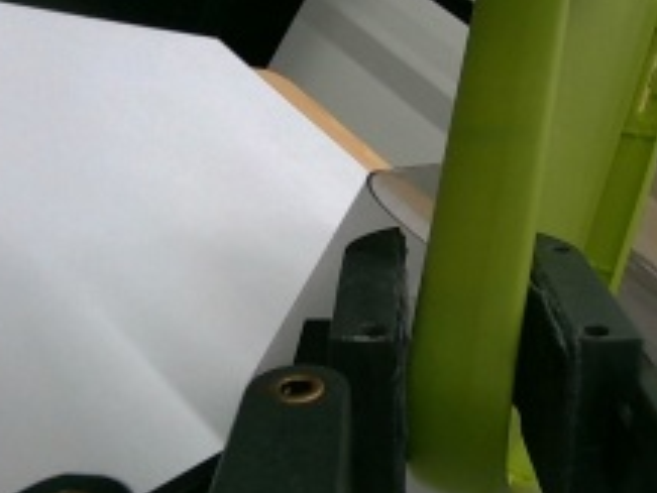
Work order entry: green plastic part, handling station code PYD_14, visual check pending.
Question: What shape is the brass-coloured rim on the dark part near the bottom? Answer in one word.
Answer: Oval

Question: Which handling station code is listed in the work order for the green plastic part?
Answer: The handling station code is PYD_14.

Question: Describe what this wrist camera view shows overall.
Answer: Dark gripper jaws sit on either side of a green, plastic-looking strip. A large plain white panel or sheet fills much of the left side. Behind them are grey surfaces and a narrow tan edge.

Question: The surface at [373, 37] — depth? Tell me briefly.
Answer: Looks like 159.9 cm.

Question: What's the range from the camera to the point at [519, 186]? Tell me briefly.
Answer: That's 8.1 cm.

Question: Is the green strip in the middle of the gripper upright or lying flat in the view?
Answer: Roughly upright

